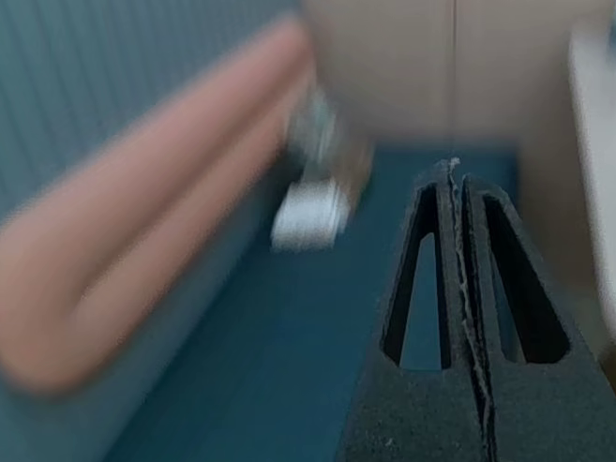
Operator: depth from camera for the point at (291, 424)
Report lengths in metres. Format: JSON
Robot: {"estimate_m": 0.818}
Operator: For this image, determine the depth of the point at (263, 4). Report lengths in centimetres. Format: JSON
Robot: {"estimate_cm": 123.7}
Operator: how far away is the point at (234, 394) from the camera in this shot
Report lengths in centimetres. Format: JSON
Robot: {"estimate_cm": 87.7}
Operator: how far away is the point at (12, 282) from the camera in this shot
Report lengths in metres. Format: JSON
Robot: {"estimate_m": 0.616}
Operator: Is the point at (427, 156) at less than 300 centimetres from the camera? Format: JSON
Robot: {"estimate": true}
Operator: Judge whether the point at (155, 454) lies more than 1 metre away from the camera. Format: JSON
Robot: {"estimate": false}
